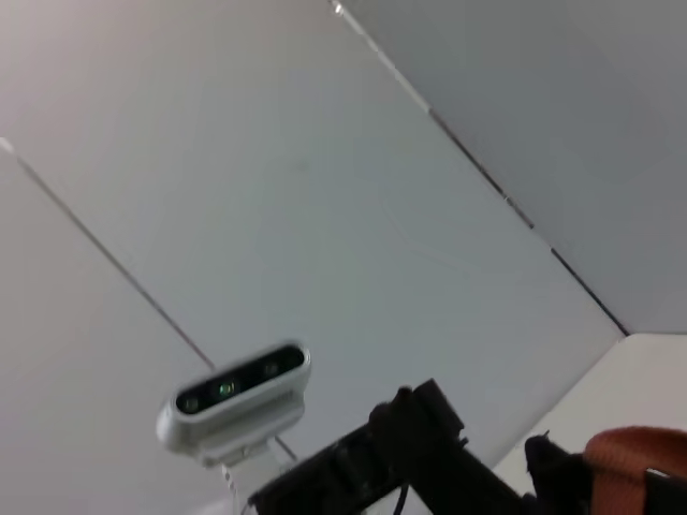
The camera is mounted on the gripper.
Is it the spot at pixel 287,427 or the spot at pixel 379,349 that's farther from the camera?
Answer:
The spot at pixel 379,349.
Compute the depth of the spot at pixel 184,81 in camera coordinates.
Answer:
30.3 inches.
The spot at pixel 622,330 is how far from the camera?
Answer:
32.1 inches.
Depth reading at the spot at pixel 293,314?
Answer:
30.4 inches.
Where along the depth axis is the spot at pixel 535,300, counting from the camera?
Answer:
32.1 inches.
Depth estimate for the spot at pixel 269,214, please.
Answer:
30.5 inches.
